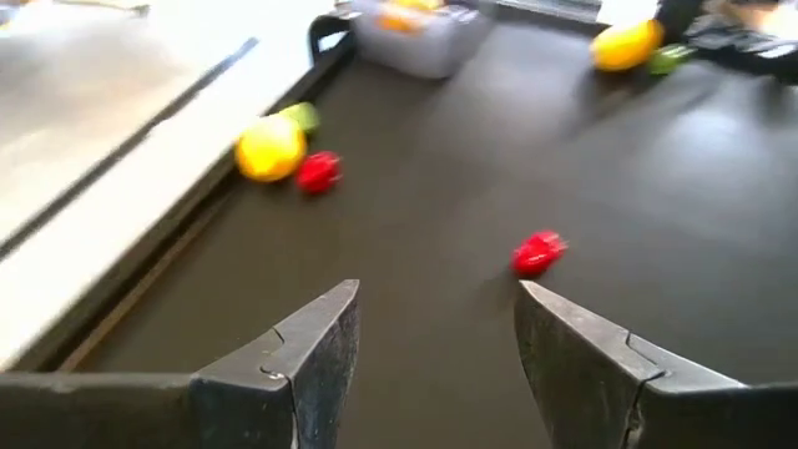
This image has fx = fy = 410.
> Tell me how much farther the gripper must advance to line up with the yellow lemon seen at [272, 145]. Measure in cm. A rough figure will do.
27 centimetres forward.
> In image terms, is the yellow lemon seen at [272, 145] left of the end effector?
yes
